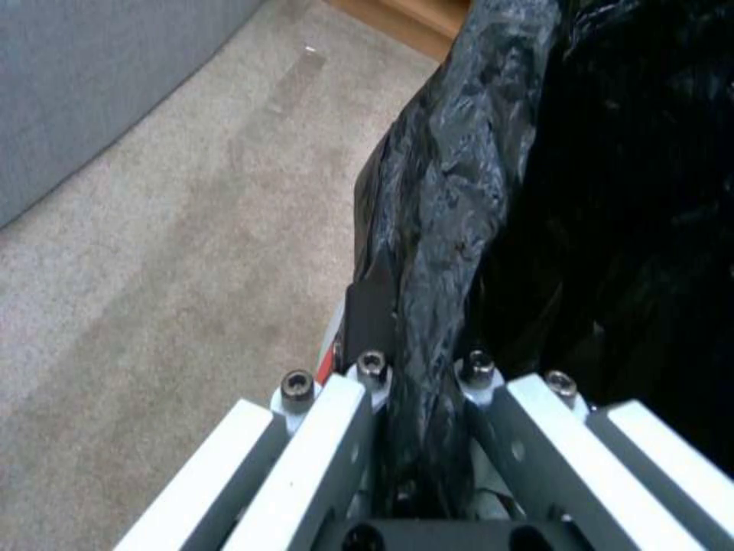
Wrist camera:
Depth to the spot at pixel 225,275, please.
A) 890 mm B) 1680 mm C) 471 mm D) 250 mm
Answer: C
From the camera, how far is the spot at pixel 295,27?
A) 830 mm B) 482 mm C) 1429 mm
Answer: A
farther from camera: the spot at pixel 196,357 than the spot at pixel 119,101?
A) No B) Yes
Answer: A
For this image, is the spot at pixel 309,27 less than 2000 mm away from the camera?
A) No B) Yes
Answer: B
